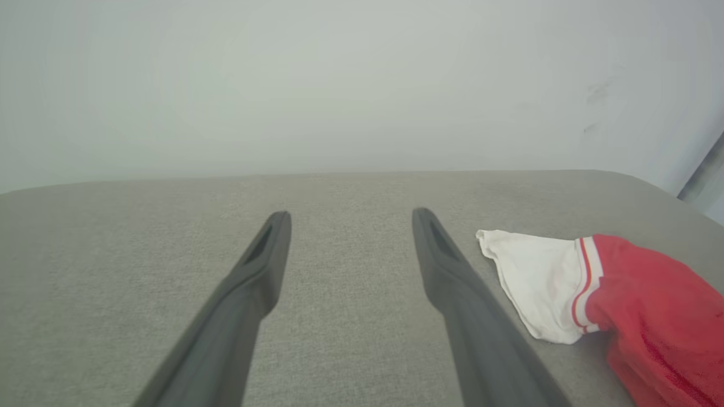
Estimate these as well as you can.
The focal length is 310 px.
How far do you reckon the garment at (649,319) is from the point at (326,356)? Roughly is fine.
Roughly 223 millimetres
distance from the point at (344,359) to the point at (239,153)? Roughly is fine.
Roughly 492 millimetres
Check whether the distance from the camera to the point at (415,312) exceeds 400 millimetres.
No
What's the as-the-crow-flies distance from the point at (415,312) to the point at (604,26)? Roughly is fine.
Roughly 728 millimetres
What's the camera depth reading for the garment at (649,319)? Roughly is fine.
Roughly 193 millimetres
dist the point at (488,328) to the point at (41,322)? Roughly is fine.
Roughly 328 millimetres
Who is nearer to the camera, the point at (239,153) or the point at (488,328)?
The point at (488,328)
